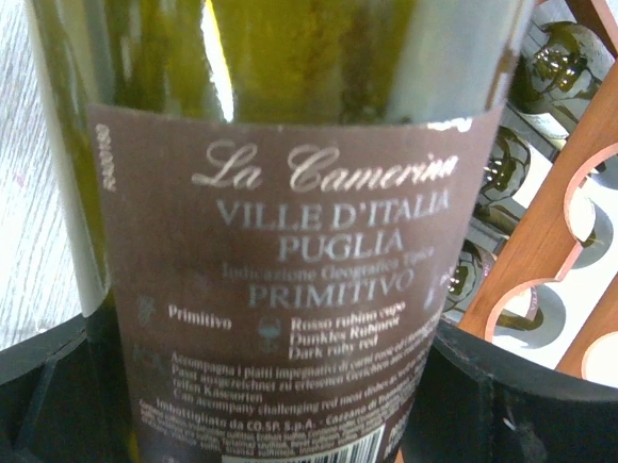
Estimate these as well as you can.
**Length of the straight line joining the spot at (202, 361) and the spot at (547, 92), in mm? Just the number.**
393

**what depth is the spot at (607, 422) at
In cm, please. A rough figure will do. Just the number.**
5

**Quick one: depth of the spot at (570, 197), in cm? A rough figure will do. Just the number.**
31

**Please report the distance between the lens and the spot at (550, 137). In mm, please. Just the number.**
402

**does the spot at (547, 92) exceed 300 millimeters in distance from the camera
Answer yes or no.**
Yes.

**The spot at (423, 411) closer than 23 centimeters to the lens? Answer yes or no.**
Yes.

